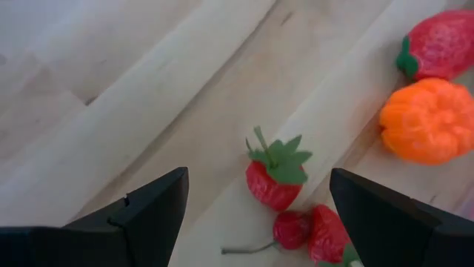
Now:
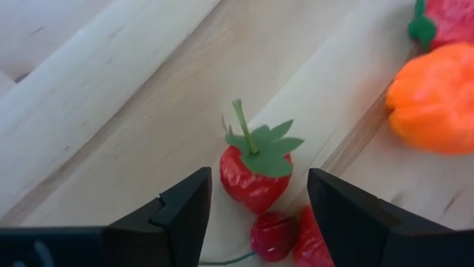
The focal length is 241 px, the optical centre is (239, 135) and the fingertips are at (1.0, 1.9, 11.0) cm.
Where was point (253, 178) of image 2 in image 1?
[274, 185]
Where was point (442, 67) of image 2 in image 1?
[422, 97]
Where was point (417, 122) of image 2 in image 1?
[403, 139]
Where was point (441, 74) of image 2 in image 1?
[421, 103]
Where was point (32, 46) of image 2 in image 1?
[99, 75]
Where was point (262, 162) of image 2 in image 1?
[281, 172]
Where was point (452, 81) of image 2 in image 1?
[429, 109]
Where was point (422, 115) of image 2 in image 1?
[407, 134]
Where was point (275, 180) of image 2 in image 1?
[291, 186]
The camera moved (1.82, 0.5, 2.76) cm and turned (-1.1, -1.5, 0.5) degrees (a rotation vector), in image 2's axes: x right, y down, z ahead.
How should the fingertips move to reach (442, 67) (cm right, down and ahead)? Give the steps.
Match in image 1: (422, 97)
Lens distortion: small
Without the rotation = (422, 97) rotated by (1.1, 1.5, -0.5) degrees = (432, 90)
Parallax in y = 90 - 67 = 23 px
Pixels from centre = 90 - 135 = -45 px
Depth = (focal length * move down - pixels from centre * move ahead) / parallax = (241 * 0.5 - (-45) * 2.76) / 23 = (120.5 - (-124.2)) / 23 = 244.7 / 23 = 10.6 cm
Right of the camera ~ 9.1 cm
Down from the camera ~ -3.0 cm
Offset = (right, down, depth) - fingertips = (9.1, -3.0, 10.6) - (1.0, 1.9, 11.0) = (8.1, -4.9, -0.4) cm
Would closing now pinch that exact spot? no
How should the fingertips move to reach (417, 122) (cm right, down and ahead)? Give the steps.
Match in image 1: (403, 139)
Lens distortion: small
Without the rotation = (403, 139) rotated by (1.1, 1.5, -0.5) degrees = (412, 133)
Parallax in y = 133 - 122 = 11 px
Pixels from centre = 133 - 135 = -2 px
Depth = (focal length * move down - pixels from centre * move ahead) / parallax = (241 * 0.5 - (-2) * 2.76) / 11 = (120.5 - (-5.52)) / 11 = 126.02 / 11 = 11.5 cm
Right of the camera = (x - centre x) * depth / focal length = (417 - 239) * 11.5 / 241 = 8.5 cm
Down from the camera = (y - centre y) * depth / focal length = (122 - 135) * 11.5 / 241 = -0.6 cm
Offset = (right, down, depth) - fingertips = (8.5, -0.6, 11.5) - (1.0, 1.9, 11.0) = (7.5, -2.5, 0.5) cm
Would closing now pinch that exact spot? no
